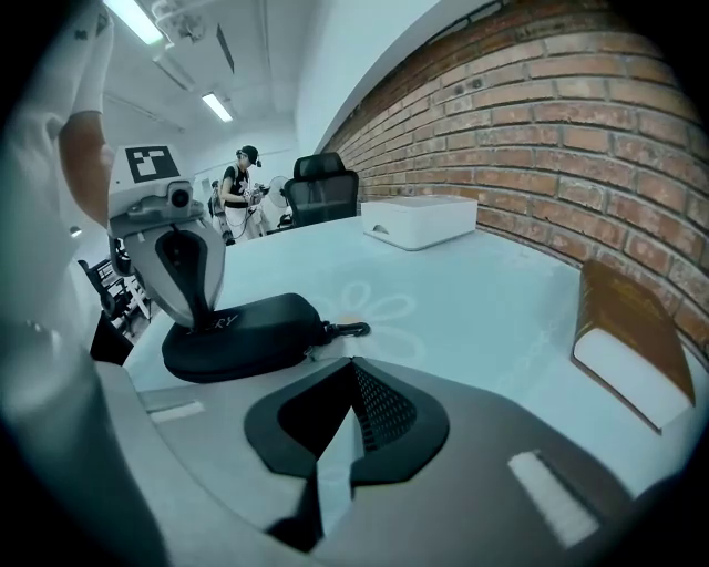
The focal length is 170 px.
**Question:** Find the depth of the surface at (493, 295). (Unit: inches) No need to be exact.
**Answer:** 7 inches or so.

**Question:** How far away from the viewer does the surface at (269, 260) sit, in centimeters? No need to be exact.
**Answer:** 37 centimeters, roughly.

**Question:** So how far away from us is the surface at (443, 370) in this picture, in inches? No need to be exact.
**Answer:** 5 inches, roughly.

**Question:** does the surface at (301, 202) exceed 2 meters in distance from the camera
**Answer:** No.

